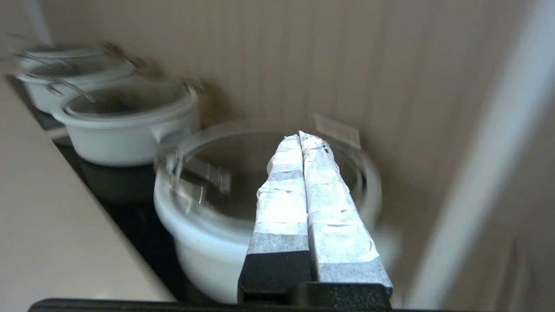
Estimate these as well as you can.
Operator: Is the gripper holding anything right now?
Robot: No, its taped fingers are closed together with nothing visible between them.
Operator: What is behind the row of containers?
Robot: A brownish wall or panel with vertical lines is behind them.
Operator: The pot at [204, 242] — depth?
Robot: 323 mm.
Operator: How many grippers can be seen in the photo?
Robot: One
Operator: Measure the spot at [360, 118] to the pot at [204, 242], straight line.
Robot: 375 mm.
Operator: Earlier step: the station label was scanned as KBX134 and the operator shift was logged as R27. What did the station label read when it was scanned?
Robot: KBX134
